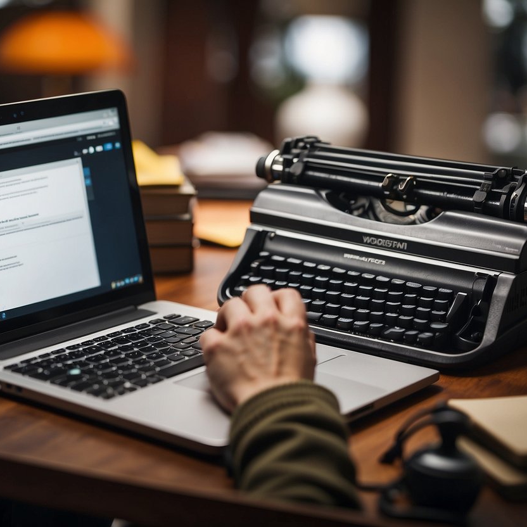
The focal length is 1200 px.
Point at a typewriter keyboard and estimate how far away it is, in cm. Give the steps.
Pixel: (367, 300)
Opposite edges: (244, 270), (477, 335)
Apparent span = sqrt((477 - 244)^2 + (335 - 270)^2) = 242 px
Real span: about 21.2 cm
Distance from the camera = focal length * real span / apparent span = 1200 * 21.2 / 242 = 105.1 cm
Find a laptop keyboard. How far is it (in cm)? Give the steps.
Pixel: (122, 358)
Opposite edges: (5, 368), (213, 324)
Apparent span = sqrt((213 - 5)^2 + (368 - 324)^2) = 213 px
Real span: about 17.1 cm
Distance from the camera = focal length * real span / apparent span = 1200 * 17.1 / 213 = 96.3 cm
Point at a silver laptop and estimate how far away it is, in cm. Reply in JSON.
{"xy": [63, 271], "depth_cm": 105.5}
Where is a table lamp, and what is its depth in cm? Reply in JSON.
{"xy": [59, 49], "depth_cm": 246.8}
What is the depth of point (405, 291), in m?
1.06
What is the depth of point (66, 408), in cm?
90.5
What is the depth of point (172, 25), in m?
3.44
